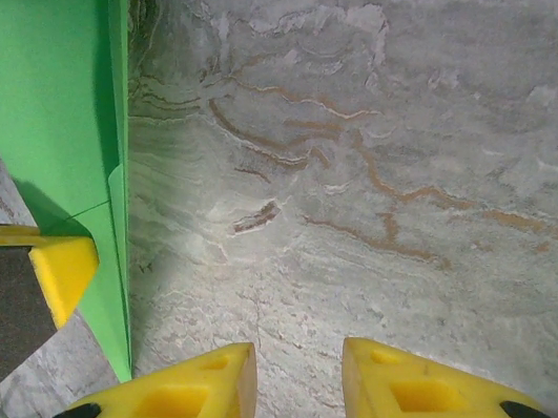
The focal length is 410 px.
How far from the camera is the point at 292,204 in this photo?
0.447 feet

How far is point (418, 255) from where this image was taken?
10.8 cm

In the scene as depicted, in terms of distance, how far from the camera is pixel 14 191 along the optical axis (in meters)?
0.324

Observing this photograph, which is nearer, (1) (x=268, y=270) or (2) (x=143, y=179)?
(1) (x=268, y=270)

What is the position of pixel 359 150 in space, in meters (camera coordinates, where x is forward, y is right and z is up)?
(0.117, 0.023, 0.017)

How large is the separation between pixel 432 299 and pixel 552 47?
0.214 ft

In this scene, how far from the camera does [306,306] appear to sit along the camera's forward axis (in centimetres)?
13.6

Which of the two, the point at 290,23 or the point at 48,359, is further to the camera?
the point at 48,359

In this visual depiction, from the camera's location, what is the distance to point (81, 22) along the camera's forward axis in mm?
150

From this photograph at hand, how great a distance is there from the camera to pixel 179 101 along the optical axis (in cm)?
17.3

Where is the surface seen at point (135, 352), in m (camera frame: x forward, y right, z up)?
(0.216, -0.075, -0.075)

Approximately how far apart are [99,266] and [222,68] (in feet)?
0.350

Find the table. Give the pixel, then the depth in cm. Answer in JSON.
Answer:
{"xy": [431, 110], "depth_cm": 10.3}

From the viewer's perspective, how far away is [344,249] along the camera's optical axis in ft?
0.407

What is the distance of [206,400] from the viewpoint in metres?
0.068

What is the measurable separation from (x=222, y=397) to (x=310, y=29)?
105 mm

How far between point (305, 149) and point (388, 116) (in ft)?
0.099

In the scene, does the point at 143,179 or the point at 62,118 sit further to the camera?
the point at 143,179
